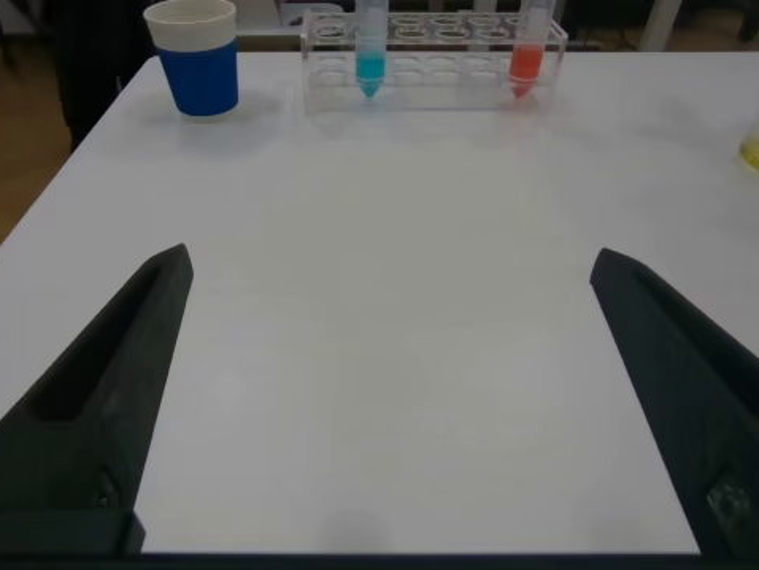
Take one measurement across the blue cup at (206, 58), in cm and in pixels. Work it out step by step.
Actual size ≈ 6.4 cm
Edge pixels: (160, 60), (235, 58)
Size in pixels = √((235 − 160)² + (60 − 58)²) = 75 px
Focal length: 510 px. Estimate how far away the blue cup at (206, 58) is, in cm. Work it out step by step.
Distance from the camera = focal length × actual size ÷ size in pixels = 510 × 6.4 ÷ 75 = 43.5 cm
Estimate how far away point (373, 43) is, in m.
0.465
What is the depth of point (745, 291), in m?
0.323
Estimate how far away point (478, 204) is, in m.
0.392
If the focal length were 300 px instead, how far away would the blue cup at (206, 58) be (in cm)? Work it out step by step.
Distance from the camera = focal length × actual size ÷ size in pixels = 300 × 6.4 ÷ 75 = 25.6 cm
